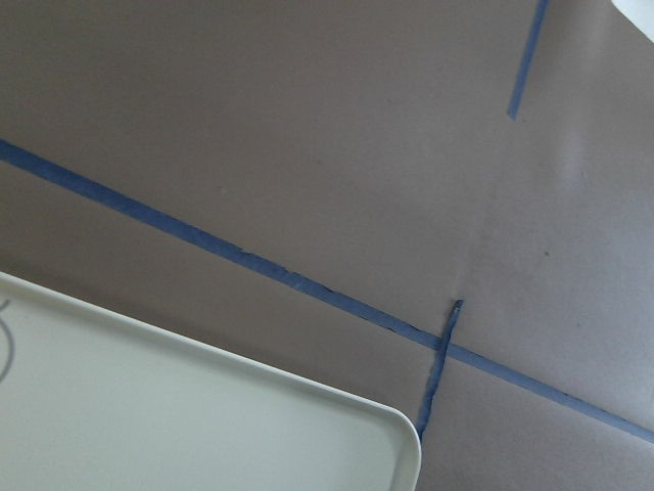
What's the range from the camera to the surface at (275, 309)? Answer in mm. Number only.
298
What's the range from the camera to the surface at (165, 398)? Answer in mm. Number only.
264
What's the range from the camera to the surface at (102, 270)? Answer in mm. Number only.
259
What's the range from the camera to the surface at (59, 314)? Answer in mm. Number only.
246
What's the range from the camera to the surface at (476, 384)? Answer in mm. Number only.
361
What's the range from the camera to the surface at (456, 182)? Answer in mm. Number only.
372
